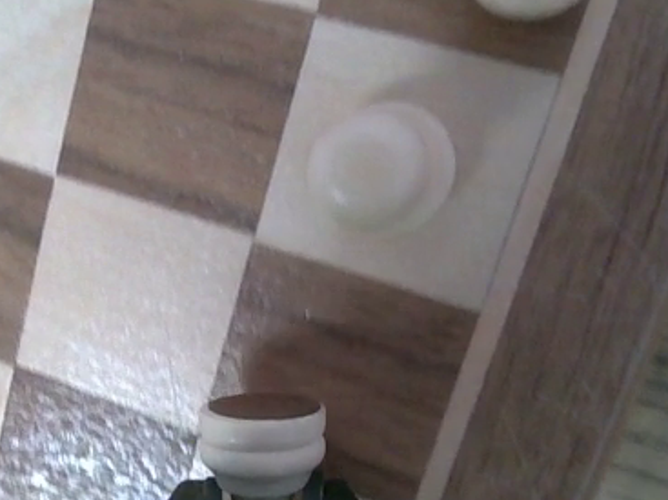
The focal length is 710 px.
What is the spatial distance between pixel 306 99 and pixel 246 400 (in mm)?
40

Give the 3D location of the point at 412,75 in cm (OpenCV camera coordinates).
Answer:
(0.9, -2.2, 9.0)

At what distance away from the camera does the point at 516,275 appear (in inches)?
3.59

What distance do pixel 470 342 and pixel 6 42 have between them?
0.076m

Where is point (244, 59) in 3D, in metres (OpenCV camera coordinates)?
(-0.012, -0.025, 0.093)

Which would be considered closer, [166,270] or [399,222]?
[399,222]

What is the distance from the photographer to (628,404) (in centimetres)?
9.2

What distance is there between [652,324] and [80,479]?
0.268 feet

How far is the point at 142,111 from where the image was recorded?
0.313 ft

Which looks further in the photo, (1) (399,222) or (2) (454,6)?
(2) (454,6)

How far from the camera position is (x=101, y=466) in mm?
103

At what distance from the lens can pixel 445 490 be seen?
0.314 feet

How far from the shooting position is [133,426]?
10.1 cm

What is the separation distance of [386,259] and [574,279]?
2.3 cm

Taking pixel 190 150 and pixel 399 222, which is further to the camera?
pixel 190 150

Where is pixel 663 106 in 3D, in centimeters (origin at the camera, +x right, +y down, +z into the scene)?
(3.8, -1.7, 8.7)

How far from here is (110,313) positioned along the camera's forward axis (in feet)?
0.326

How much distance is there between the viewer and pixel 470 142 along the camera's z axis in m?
0.090

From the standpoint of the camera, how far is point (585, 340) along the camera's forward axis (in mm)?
91

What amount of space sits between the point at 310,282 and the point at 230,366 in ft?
0.054
